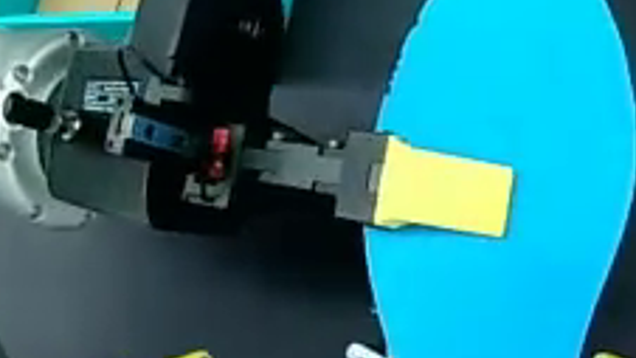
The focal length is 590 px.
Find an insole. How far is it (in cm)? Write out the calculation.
Position in the image: (513, 71)
Endpoints: (369, 264), (601, 290)
Apparent size = √((601 − 369)² + (290 − 264)²) = 233 px
True size ≈ 7.5 cm
Depth = focal length × true size ÷ apparent size = 590 × 7.5 ÷ 233 = 19.0 cm
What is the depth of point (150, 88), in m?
0.172
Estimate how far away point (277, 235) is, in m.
0.508
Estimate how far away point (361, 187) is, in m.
0.174
